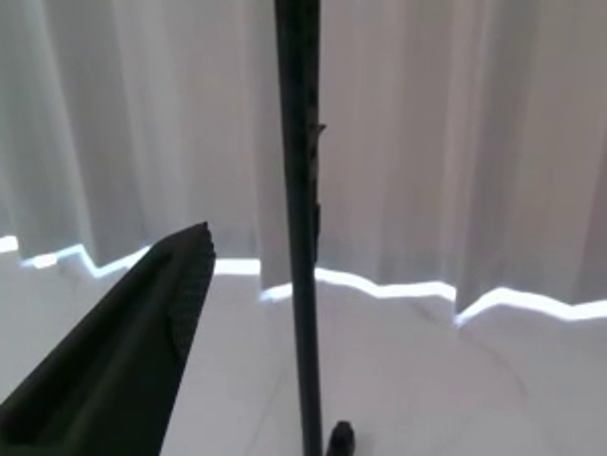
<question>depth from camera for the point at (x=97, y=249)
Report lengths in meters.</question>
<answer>1.50 m</answer>
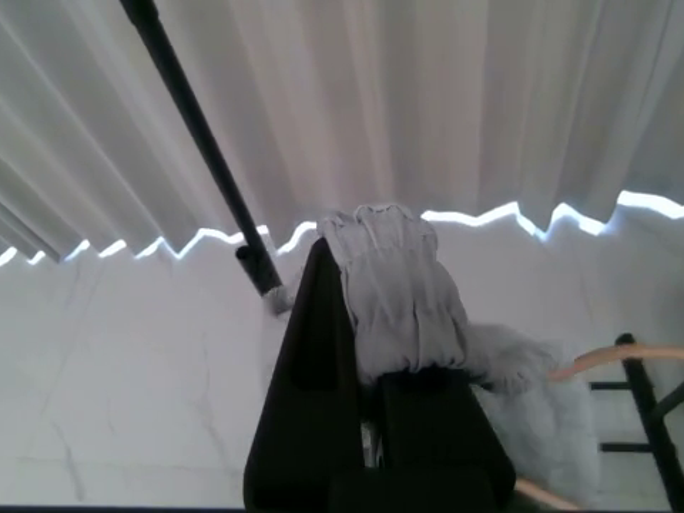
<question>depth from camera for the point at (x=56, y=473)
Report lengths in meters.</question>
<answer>1.23 m</answer>
